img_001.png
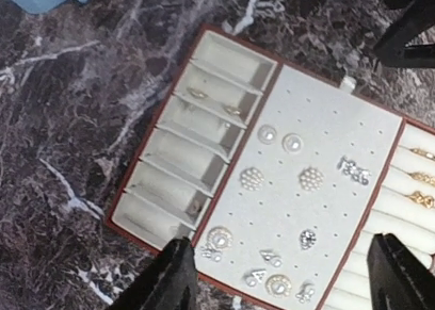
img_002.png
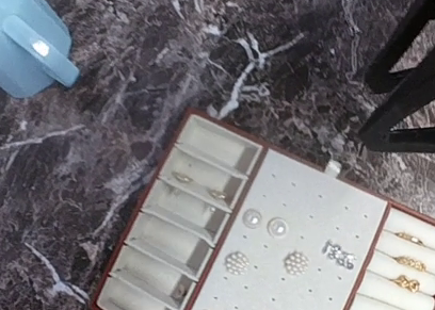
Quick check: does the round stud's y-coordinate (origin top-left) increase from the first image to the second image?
yes
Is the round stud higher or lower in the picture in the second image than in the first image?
lower
